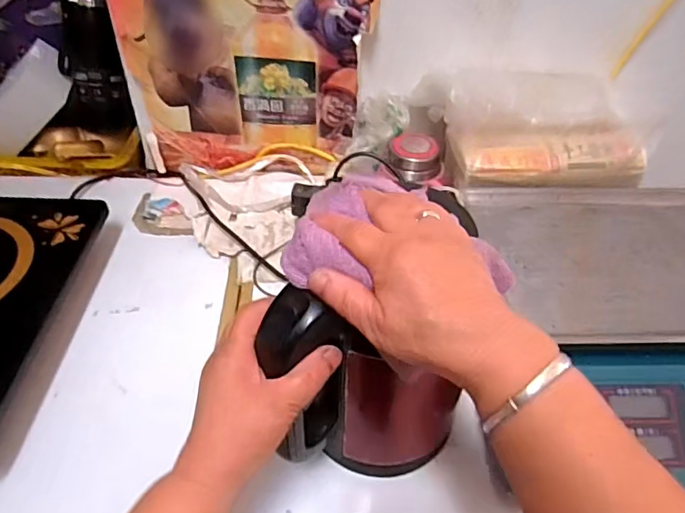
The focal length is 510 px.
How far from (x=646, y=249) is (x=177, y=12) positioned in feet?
2.112

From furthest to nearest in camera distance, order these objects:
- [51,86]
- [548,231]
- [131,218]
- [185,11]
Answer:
[51,86] → [131,218] → [185,11] → [548,231]

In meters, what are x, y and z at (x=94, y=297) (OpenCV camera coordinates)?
(-0.301, 0.049, 0.635)

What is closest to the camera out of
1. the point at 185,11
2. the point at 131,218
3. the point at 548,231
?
the point at 548,231

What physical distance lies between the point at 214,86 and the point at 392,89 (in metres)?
0.259

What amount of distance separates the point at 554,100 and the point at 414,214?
0.477 m

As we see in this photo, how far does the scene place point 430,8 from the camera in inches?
26.82

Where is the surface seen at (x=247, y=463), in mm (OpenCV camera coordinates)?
(-55, 119, 303)

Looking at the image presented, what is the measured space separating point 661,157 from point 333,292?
1013mm

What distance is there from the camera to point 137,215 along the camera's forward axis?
73.9 cm

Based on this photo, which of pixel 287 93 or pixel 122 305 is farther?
pixel 287 93

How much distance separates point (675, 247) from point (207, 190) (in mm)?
627

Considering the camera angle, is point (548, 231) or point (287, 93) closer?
point (548, 231)

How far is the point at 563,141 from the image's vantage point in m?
0.673

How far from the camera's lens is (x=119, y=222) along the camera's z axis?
0.724m

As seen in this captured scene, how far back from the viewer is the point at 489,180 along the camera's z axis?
67.1 centimetres

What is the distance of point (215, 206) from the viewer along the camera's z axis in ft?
2.460

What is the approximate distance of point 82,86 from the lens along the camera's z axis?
810mm

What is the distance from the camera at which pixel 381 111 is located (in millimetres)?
759

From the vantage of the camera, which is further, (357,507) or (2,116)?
(2,116)

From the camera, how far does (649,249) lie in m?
0.563

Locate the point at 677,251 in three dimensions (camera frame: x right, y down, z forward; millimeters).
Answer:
(381, -5, 565)

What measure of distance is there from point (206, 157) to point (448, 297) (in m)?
0.648
